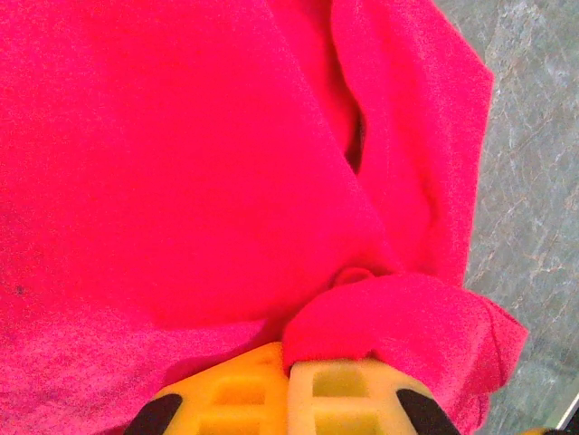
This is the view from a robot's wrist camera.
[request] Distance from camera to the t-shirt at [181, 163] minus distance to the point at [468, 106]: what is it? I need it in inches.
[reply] approximately -2.6in
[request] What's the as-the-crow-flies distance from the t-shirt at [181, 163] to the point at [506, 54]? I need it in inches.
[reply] approximately 8.6in
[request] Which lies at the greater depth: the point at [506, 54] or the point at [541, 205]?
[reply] the point at [541, 205]
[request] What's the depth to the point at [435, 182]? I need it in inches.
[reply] approximately 6.2in
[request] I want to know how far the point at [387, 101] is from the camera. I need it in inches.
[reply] approximately 6.0in
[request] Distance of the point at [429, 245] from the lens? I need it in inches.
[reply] approximately 6.4in
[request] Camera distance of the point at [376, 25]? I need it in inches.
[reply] approximately 5.8in
